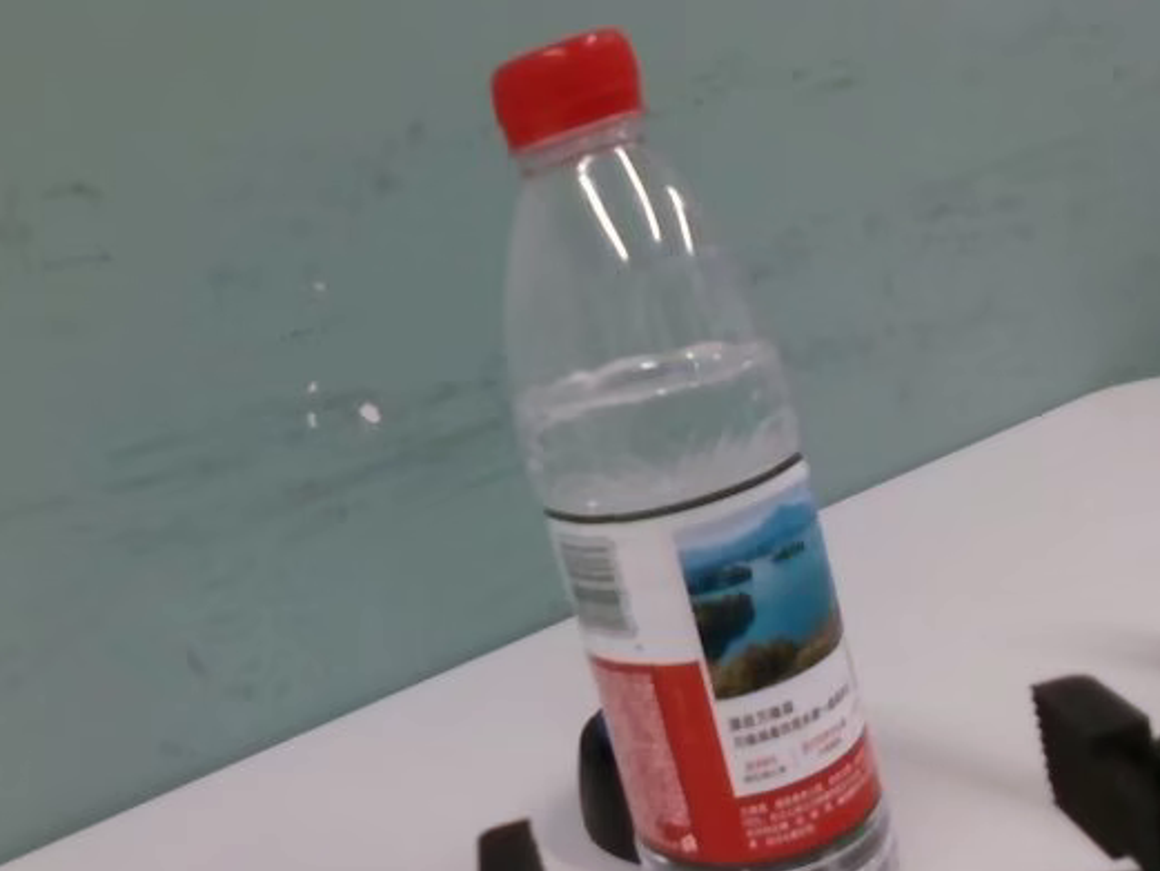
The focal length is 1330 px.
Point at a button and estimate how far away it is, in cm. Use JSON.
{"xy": [600, 780], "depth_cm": 40.8}
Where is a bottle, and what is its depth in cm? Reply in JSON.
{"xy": [698, 546], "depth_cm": 29.2}
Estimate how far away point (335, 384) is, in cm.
57.3
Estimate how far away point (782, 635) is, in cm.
30.0
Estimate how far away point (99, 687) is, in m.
0.544
